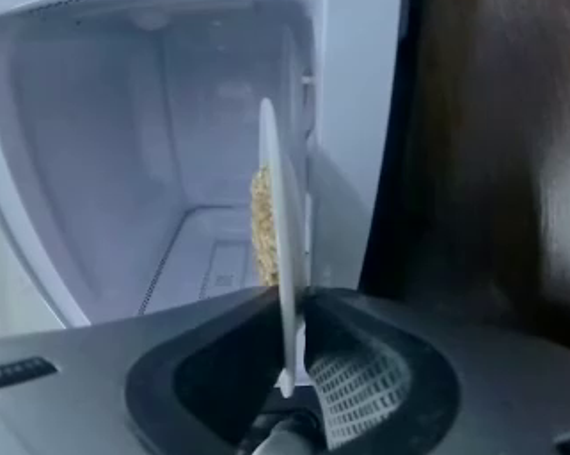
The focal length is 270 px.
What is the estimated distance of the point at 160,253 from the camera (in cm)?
33.8

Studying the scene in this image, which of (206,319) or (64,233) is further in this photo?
(64,233)

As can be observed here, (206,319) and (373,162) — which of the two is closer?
(206,319)

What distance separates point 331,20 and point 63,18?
0.175 m

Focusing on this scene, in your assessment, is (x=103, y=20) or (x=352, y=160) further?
(x=103, y=20)

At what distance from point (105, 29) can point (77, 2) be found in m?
0.106

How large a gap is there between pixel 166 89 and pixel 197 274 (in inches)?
9.80

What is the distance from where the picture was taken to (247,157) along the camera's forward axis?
398 millimetres

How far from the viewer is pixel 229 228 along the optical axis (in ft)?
1.391

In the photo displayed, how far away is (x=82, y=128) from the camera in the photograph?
17.6 cm

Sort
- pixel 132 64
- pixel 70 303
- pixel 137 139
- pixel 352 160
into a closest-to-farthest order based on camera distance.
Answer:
pixel 352 160
pixel 70 303
pixel 132 64
pixel 137 139

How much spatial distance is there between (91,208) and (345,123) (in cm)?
21.2

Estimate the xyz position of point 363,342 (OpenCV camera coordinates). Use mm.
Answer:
(24, 37, 85)

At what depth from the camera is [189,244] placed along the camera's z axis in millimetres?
382

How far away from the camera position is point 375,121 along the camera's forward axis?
0.105 meters

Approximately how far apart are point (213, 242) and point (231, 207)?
68mm

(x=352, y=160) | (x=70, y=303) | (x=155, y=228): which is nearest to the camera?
(x=352, y=160)

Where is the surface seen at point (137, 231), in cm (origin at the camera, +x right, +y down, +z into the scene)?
(-16.3, 1.1, 28.5)

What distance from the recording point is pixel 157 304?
0.293 m

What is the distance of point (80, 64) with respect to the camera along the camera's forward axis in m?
0.154

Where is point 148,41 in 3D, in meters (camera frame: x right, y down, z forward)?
(-0.166, -0.206, 0.244)

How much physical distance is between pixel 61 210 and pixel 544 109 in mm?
252

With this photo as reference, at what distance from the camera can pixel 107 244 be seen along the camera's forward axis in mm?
225
